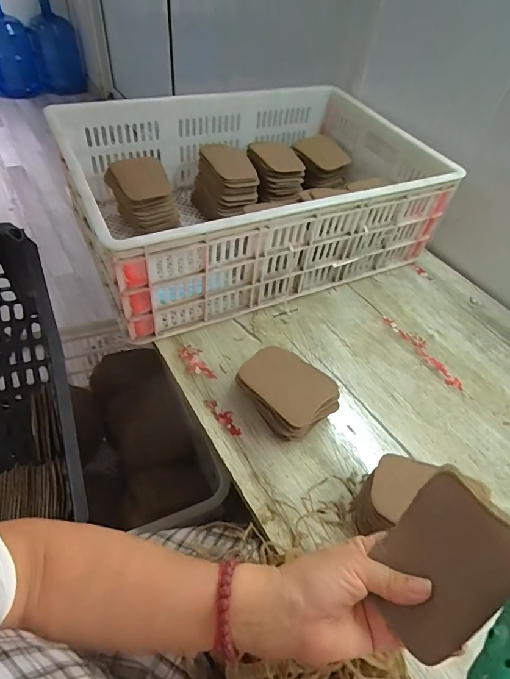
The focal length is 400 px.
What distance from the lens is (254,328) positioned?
2.173 ft

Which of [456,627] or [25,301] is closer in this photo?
[456,627]

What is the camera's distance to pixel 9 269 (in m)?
0.66

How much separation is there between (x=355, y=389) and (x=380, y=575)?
319 mm

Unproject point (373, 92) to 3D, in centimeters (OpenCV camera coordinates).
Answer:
(27.1, -56.6, 92.0)

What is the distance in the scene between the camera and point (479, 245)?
2.827ft

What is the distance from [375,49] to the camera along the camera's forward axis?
83.8cm

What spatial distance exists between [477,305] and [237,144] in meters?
0.62

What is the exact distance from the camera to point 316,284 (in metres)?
0.72

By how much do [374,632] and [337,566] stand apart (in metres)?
0.06

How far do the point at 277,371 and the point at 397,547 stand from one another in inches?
10.00

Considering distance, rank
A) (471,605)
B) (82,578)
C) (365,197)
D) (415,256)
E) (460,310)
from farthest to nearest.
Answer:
(415,256) → (460,310) → (365,197) → (82,578) → (471,605)

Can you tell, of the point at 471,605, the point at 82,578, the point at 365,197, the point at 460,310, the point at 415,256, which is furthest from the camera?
the point at 415,256

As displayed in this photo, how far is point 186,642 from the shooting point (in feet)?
0.95

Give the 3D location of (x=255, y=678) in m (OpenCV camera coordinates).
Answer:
(0.000, 0.294, 0.347)

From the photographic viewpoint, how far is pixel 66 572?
0.970ft

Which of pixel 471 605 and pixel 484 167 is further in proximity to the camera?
pixel 484 167

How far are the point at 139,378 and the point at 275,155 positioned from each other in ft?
1.91

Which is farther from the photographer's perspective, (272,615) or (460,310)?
(460,310)

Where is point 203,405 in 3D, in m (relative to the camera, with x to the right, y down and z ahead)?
(-0.070, 0.090, 0.548)

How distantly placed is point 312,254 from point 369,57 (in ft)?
1.73

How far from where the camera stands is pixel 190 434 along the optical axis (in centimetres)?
76.7

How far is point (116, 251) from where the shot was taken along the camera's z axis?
0.47 m
